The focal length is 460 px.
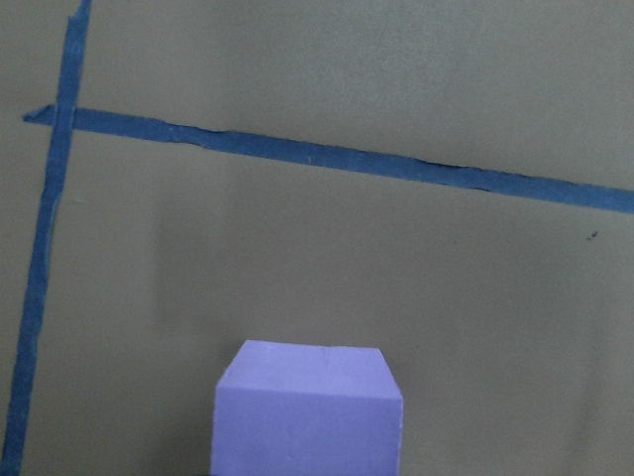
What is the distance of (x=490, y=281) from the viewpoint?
0.673ft

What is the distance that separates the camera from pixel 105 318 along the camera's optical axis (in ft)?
0.682

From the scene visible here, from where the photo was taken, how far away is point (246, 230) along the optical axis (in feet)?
0.677

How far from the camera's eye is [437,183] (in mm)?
205

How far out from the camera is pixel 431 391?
0.676 feet

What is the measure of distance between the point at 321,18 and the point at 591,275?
0.167 m

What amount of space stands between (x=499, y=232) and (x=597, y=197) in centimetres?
4.6

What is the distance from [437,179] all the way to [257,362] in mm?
110

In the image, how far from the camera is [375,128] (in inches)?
8.07

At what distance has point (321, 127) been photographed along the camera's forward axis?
20.5 cm

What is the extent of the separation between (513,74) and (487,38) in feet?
0.066

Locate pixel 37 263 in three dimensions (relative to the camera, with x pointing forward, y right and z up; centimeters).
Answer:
(20.8, -12.8, -1.2)

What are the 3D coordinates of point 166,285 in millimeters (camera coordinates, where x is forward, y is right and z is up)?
(207, -68, -22)

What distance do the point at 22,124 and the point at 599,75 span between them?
10.26 inches

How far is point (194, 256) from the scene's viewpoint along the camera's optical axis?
8.14 inches

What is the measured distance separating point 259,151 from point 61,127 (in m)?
0.090

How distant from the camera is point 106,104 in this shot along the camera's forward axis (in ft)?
0.678

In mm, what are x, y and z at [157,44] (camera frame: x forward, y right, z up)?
(206, -73, 87)
